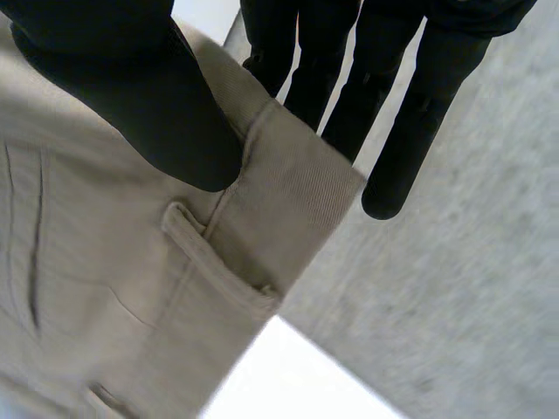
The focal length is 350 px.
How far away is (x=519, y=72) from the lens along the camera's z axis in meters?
0.572

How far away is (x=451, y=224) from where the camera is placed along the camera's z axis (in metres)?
0.605

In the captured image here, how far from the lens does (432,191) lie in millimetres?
624

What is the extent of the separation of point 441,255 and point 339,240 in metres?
0.190

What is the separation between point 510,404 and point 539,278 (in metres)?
0.206

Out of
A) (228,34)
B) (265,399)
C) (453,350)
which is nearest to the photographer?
(265,399)

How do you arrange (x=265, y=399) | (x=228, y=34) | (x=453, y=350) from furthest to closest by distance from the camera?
1. (x=228, y=34)
2. (x=453, y=350)
3. (x=265, y=399)

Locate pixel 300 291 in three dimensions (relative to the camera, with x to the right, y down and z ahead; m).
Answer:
(0.050, 0.180, 0.732)

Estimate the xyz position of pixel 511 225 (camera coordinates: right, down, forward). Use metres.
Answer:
(0.387, 0.031, 0.562)

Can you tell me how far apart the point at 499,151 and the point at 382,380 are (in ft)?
1.505

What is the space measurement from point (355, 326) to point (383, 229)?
7.81 inches

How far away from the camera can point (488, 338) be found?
22.15 inches

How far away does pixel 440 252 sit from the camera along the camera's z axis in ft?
1.997

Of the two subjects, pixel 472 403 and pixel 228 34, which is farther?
pixel 228 34

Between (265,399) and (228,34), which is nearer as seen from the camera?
(265,399)

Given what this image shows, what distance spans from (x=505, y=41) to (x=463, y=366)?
0.559m

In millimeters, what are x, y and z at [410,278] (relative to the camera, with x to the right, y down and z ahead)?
(245, 133, 630)

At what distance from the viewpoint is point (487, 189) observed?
582 millimetres

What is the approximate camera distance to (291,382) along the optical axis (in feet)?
1.755

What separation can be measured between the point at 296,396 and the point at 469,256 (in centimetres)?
36.9

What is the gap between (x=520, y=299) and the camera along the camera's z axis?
1.795 ft

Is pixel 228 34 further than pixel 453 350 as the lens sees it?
Yes

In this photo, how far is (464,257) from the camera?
59.1cm
